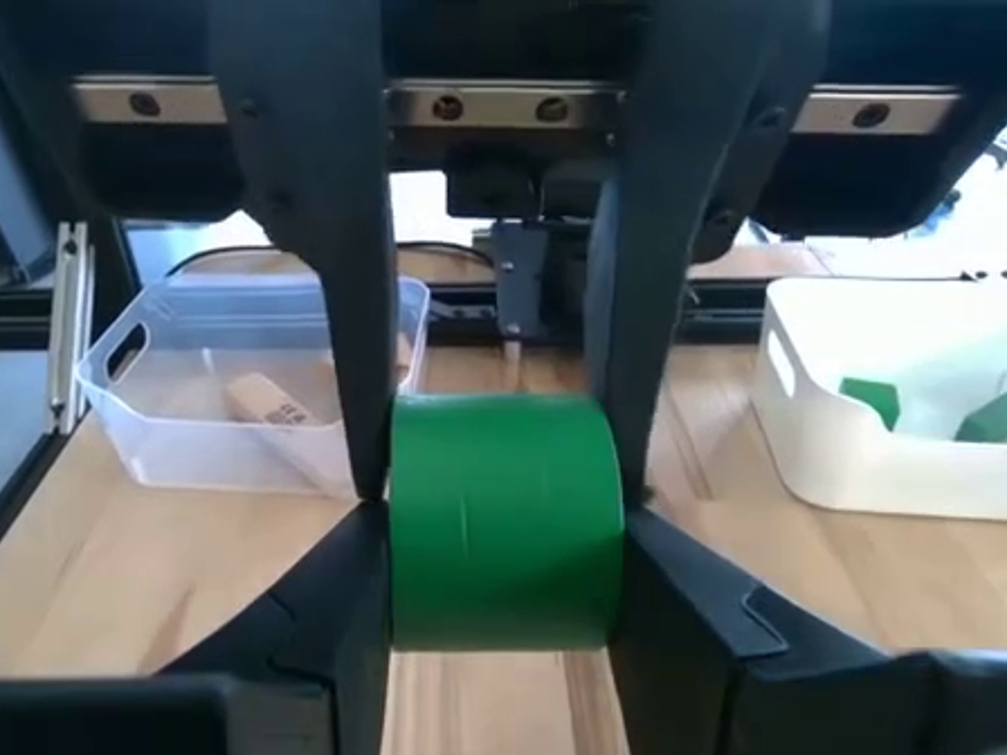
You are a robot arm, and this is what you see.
The green round-sided block @ (504, 459) is roughly 3cm across.
Between the green round-sided block @ (504, 459) and the small green block @ (1003, 416), the more distant from the lens is the small green block.
